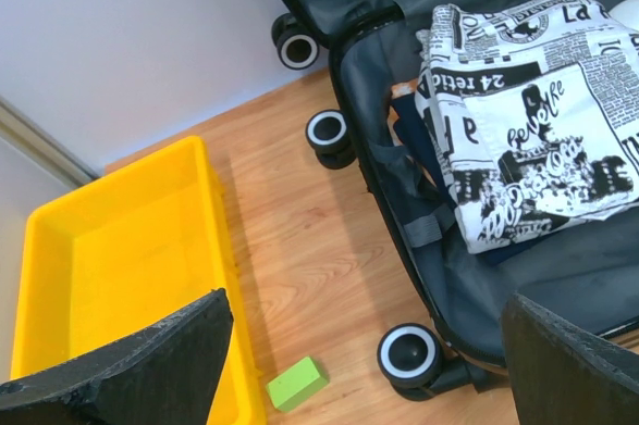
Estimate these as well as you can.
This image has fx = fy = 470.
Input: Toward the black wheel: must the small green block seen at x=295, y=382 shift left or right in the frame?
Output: right
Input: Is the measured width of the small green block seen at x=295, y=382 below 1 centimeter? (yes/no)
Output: no
